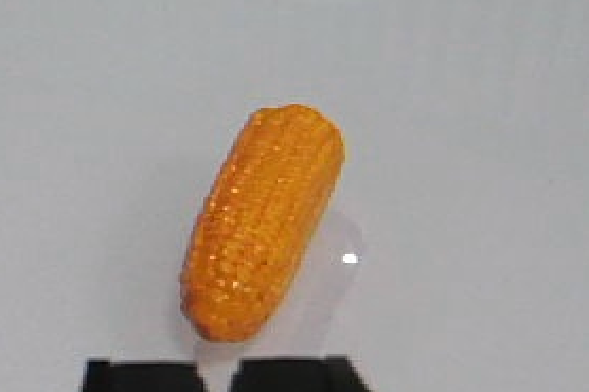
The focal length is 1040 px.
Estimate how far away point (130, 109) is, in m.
0.532
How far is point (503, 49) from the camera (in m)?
0.613
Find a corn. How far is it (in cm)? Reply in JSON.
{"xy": [278, 174], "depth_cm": 40.8}
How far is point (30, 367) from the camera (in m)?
0.366
